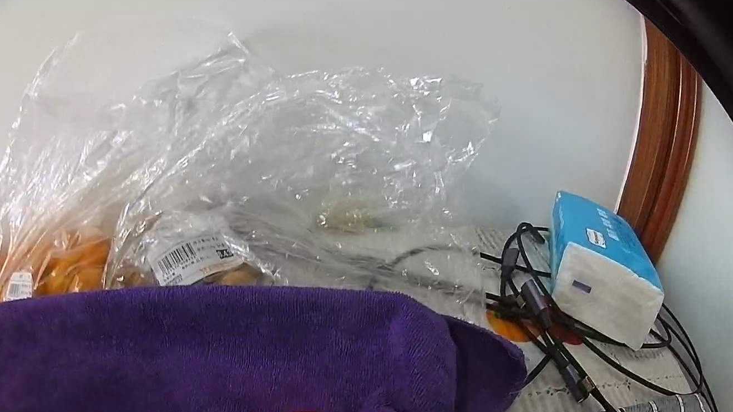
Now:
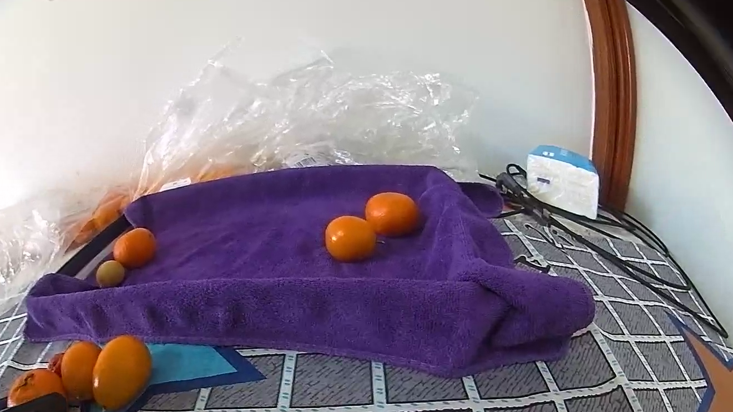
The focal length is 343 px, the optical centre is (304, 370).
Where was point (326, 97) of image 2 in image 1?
[228, 115]
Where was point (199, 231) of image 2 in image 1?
[28, 405]
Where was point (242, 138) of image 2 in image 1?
[107, 192]
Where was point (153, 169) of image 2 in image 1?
[2, 247]
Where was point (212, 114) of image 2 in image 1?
[64, 156]
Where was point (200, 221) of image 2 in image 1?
[35, 370]
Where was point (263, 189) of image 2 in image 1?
[107, 322]
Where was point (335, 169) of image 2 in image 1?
[216, 294]
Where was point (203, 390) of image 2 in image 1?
out of view
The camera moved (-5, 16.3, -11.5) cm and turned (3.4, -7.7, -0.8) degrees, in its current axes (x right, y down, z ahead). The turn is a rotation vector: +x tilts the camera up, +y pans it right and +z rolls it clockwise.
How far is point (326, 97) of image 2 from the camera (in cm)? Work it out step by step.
Match in image 1: (228, 115)
Lens distortion: too large to triangulate
Depth by eye ≈ 31.3 cm
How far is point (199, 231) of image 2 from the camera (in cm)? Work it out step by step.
Match in image 1: (28, 405)
Lens distortion: too large to triangulate
Depth by eye ≈ 29.8 cm
